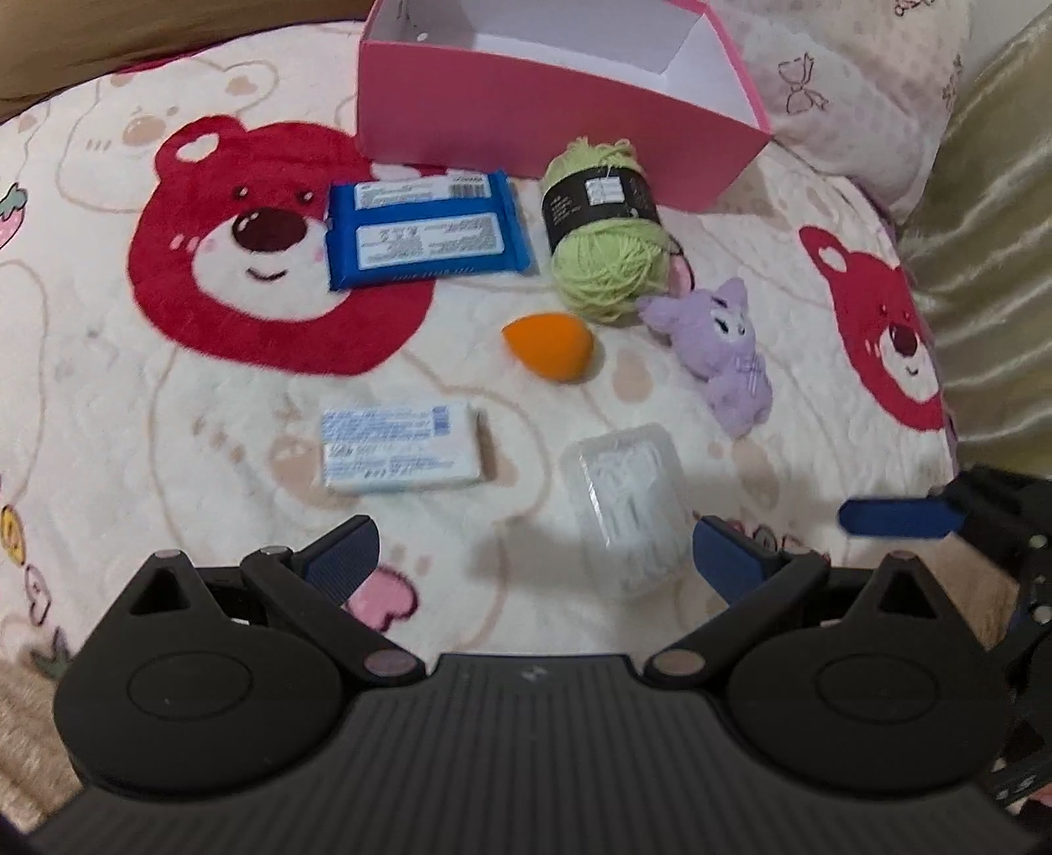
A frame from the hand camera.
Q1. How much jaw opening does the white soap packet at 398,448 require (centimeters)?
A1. 4.3 cm

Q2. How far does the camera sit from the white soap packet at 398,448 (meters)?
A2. 0.240 m

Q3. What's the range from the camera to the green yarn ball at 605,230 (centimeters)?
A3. 26.6 cm

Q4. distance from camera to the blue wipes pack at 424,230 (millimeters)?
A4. 290 mm

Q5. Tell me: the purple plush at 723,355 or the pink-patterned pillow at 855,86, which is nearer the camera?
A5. The purple plush

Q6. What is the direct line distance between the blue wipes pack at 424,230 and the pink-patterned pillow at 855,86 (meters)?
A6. 0.502 m

